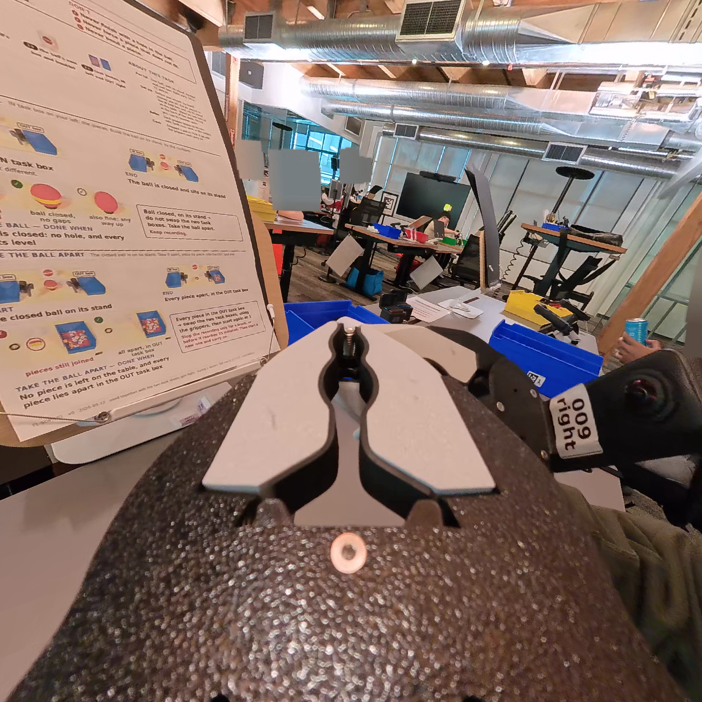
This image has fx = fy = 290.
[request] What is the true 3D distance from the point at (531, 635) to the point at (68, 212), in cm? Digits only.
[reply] 40.4
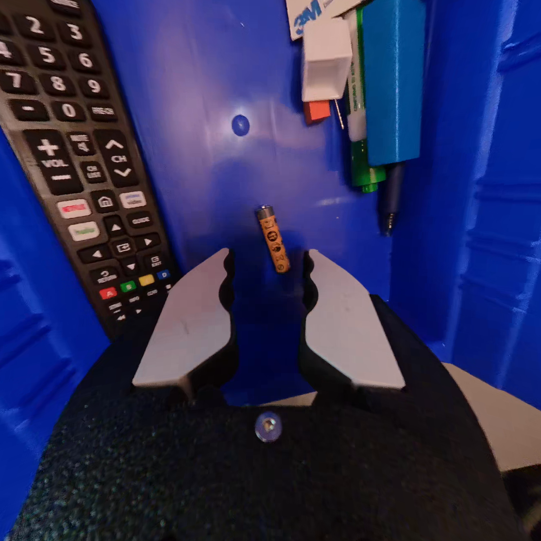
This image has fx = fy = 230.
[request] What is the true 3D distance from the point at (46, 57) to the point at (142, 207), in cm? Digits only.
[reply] 6.1
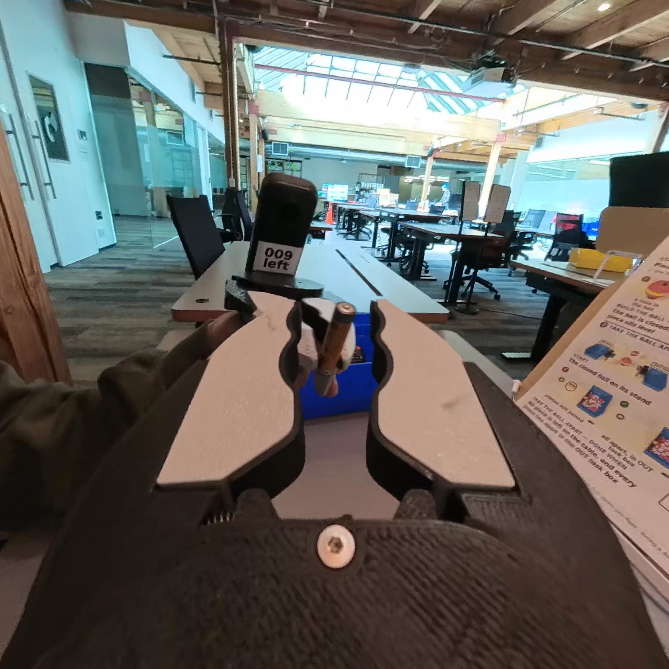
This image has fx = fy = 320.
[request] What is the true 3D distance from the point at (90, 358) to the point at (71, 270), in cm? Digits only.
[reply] 245.1
